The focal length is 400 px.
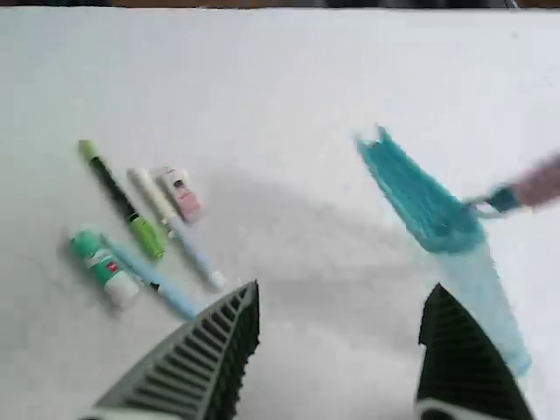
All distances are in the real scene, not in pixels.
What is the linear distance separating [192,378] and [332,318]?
0.26 meters

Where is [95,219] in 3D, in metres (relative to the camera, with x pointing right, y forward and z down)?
(-0.144, 0.326, 0.011)

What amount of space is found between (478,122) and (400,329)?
9.18 inches

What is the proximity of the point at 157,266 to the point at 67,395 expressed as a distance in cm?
10.8

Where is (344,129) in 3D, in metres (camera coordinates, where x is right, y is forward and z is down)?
(0.070, 0.389, -0.074)

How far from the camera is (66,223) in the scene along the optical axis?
321 millimetres

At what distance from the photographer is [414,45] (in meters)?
0.44

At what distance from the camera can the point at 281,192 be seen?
0.36 meters

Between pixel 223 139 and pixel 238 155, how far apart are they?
20 mm

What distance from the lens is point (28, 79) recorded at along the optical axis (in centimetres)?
35.2

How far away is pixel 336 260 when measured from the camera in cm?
34.7

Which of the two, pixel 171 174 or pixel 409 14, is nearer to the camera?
pixel 171 174

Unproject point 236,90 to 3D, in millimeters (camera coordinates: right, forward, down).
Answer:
(-35, 383, -111)

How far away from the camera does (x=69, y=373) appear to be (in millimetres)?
290

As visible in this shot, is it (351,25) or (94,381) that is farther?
(351,25)

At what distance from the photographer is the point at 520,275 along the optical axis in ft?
1.22

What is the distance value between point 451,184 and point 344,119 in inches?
4.77

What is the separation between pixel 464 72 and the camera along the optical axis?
438 mm

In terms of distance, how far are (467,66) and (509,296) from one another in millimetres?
248

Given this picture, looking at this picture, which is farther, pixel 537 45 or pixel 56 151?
pixel 537 45

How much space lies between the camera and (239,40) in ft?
1.31
